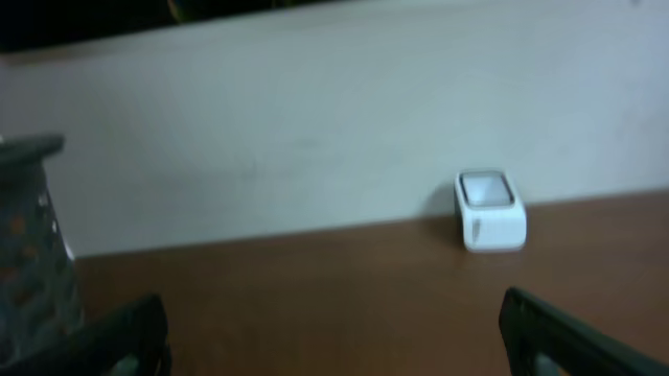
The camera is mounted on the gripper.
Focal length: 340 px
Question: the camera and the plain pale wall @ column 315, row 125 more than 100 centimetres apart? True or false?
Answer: False.

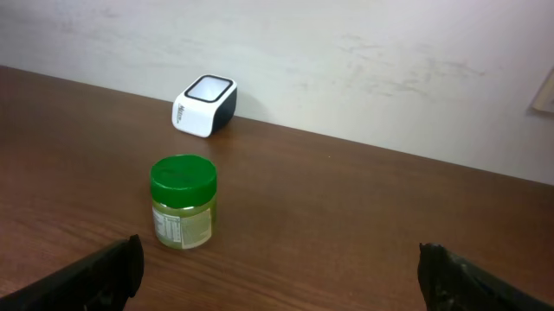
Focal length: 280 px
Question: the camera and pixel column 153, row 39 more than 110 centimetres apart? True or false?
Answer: False.

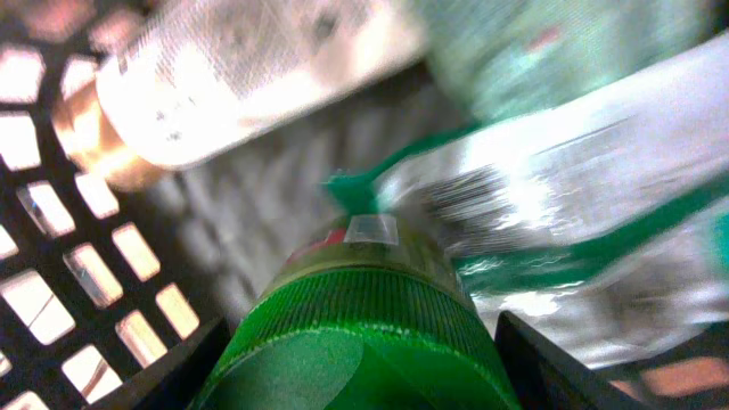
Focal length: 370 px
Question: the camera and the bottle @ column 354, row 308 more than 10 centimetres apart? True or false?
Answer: False.

